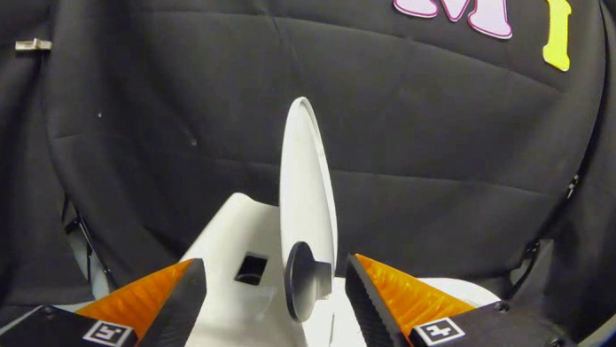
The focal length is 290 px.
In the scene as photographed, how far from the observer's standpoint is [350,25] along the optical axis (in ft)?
1.936

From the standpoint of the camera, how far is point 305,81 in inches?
25.28

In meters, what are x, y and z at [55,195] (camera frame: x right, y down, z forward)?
(-0.819, 0.109, 0.685)

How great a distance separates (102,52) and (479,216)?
1.256m

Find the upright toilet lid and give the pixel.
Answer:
(308, 190)

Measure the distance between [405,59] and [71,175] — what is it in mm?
1023

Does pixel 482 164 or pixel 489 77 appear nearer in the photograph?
pixel 489 77

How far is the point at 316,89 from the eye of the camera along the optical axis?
652 mm

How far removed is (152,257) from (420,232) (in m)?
0.894

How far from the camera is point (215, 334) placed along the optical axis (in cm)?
25.7

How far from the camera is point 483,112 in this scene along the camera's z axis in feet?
2.247

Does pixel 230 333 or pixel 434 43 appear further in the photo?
pixel 434 43

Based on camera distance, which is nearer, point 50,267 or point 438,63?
point 438,63

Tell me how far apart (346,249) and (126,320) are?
83.1 cm

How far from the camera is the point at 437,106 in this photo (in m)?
0.680

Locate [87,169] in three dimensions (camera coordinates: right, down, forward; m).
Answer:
(-0.660, 0.001, 0.693)

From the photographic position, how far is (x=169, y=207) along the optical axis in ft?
2.558

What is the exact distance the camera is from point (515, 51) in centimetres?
60.4
